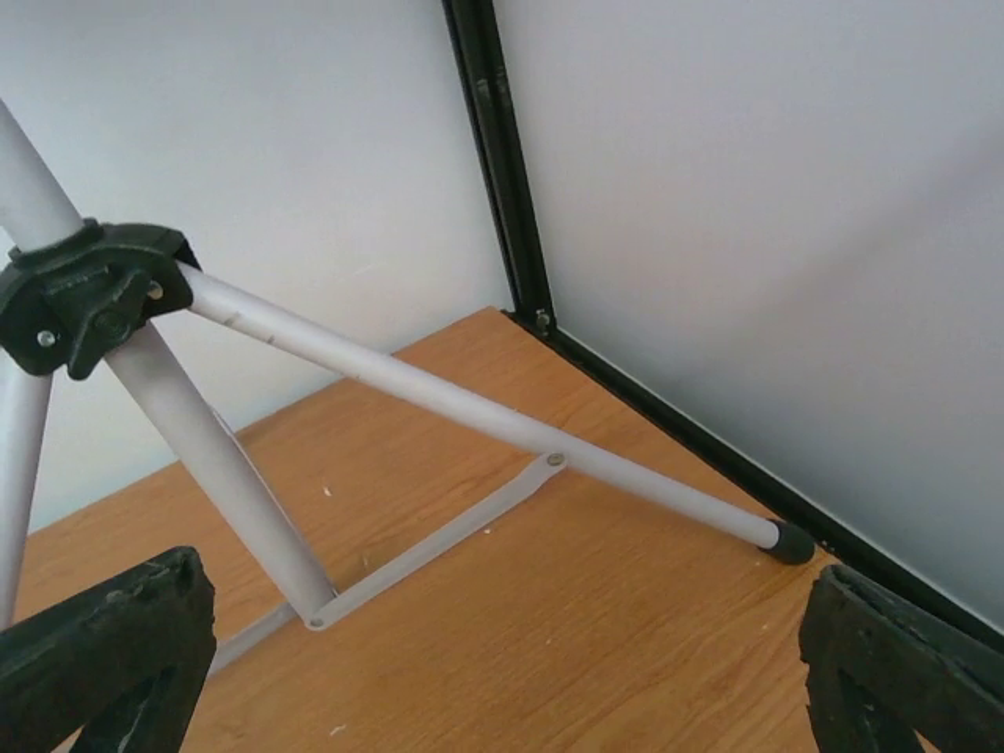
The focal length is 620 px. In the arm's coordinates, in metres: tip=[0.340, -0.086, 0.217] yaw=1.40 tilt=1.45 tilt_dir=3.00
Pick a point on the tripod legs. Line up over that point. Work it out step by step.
Tripod legs: pixel (471, 416)
Going straight down, the gripper lands: below the picture
Offset right in the picture ≈ -0.029 m
Offset up in the picture ≈ 0.120 m
Picture right, in the arm's axes = (cos(yaw), sin(yaw)) = (cos(1.40), sin(1.40)) = (0.170, 0.985)
Picture up, in the arm's axes = (-sin(yaw), cos(yaw)) = (-0.985, 0.170)
Move = offset right · picture right + offset up · picture up = -0.029 · (0.170, 0.985) + 0.120 · (-0.985, 0.170) = (-0.123, -0.008) m
Goal = tip + move = (0.340, -0.086) + (-0.123, -0.008) = (0.217, -0.094) m
Length of the move = √((-0.123)² + (-0.008)²) = 0.123 m
Lined up before moving (within 0.02 m)? 0.123 ≥ 0.02, so no
